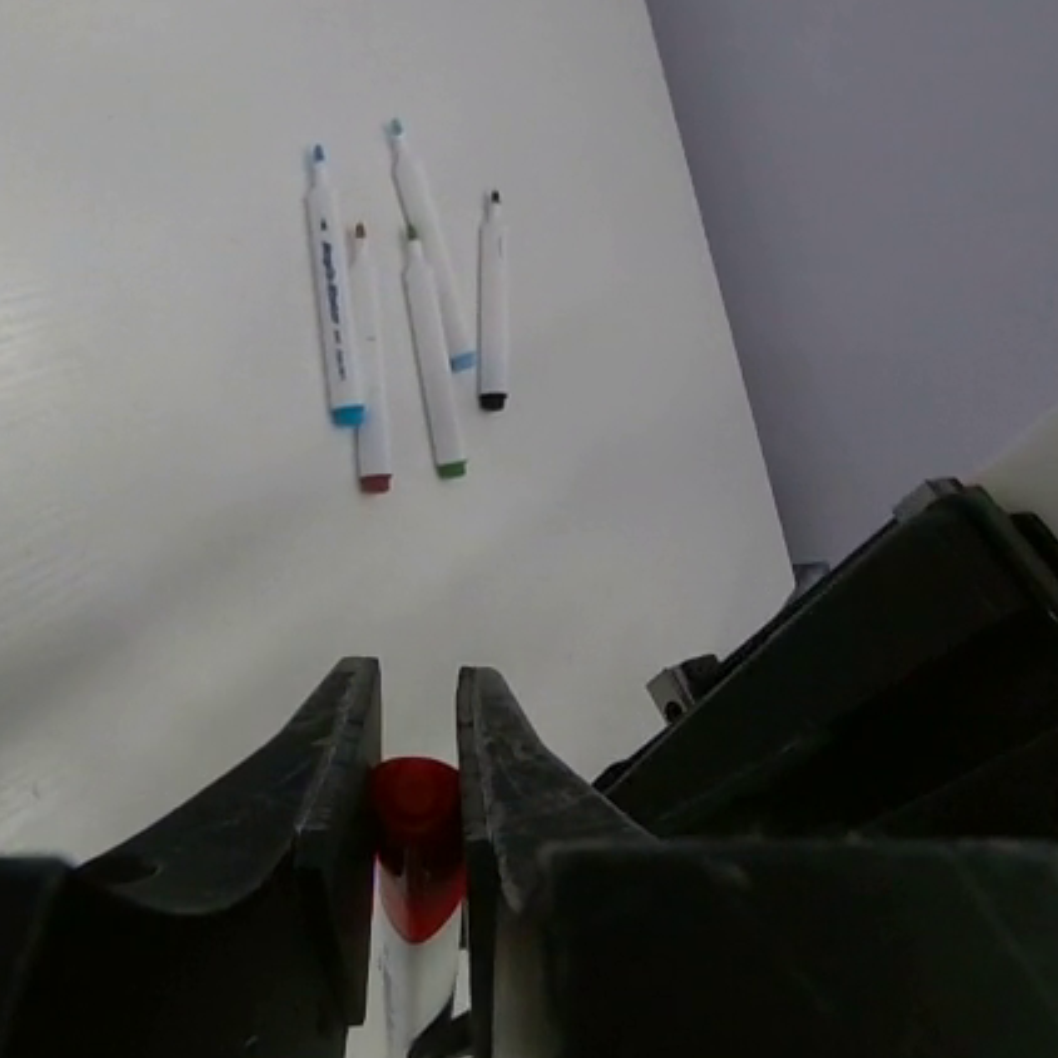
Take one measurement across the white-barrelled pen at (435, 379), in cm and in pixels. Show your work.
Real size ≈ 11.3 cm
Edge pixels: (410, 226), (452, 476)
Size in pixels = √((452 − 410)² + (476 − 226)²) = 254 px
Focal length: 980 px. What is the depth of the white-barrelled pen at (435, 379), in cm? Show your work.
Distance = focal length × real size / size in pixels = 980 × 11.3 / 254 = 43.6 cm
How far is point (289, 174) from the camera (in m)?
0.381
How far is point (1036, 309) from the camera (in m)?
0.638
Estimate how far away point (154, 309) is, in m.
0.329
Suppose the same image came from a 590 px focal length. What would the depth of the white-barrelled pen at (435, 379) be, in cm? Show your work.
Distance = focal length × real size / size in pixels = 590 × 11.3 / 254 = 26.2 cm
